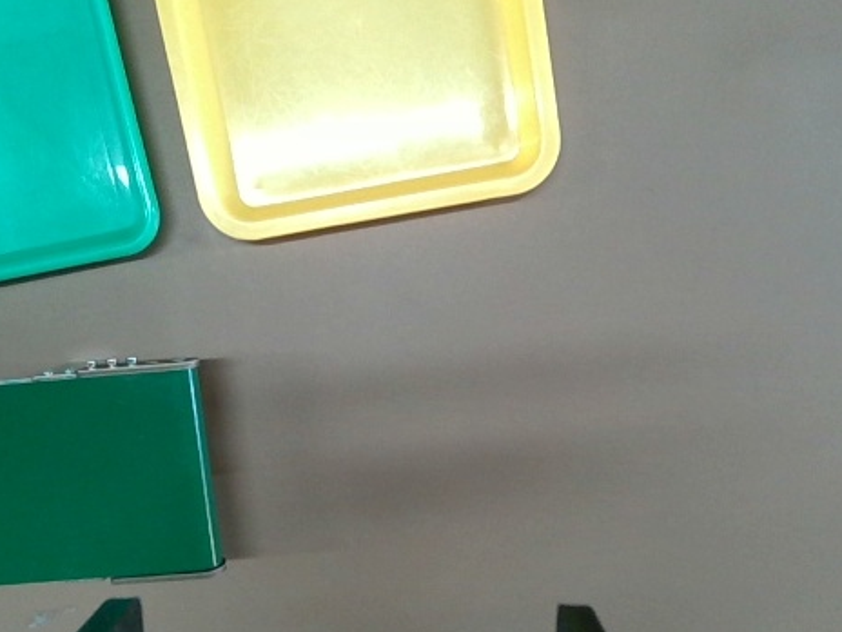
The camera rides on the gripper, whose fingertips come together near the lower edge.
[INFO] the yellow tray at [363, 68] range from camera: 51 centimetres
[INFO] gripper-frame vertical shift to the yellow tray: up 24 centimetres
